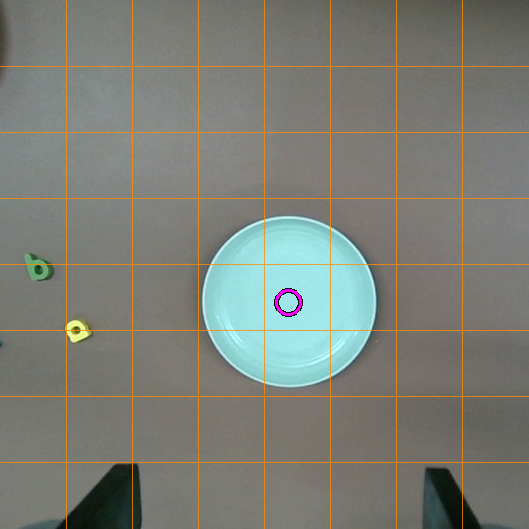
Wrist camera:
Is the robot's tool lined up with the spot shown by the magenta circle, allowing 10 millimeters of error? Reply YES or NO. NO
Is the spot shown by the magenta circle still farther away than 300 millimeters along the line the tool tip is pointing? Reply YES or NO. YES
